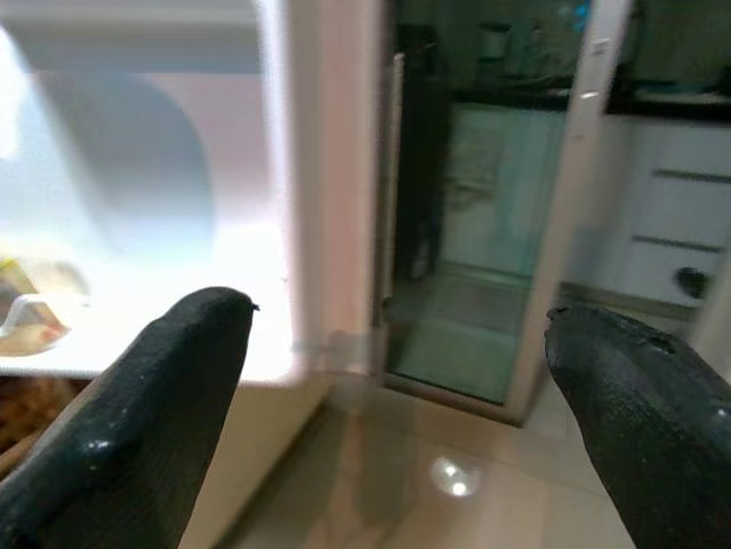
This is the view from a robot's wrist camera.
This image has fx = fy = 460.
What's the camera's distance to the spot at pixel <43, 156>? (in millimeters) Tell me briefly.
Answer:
318 mm or so.
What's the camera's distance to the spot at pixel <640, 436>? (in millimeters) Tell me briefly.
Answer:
71 mm or so.
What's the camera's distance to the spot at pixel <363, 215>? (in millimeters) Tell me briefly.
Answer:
315 mm or so.
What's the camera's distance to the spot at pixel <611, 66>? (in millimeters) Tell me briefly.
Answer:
785 mm or so.
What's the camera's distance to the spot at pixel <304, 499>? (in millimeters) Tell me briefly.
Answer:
916 mm or so.
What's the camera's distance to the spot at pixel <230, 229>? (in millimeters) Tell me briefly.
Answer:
328 mm or so.
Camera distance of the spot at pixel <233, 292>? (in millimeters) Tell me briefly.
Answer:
About 97 mm.
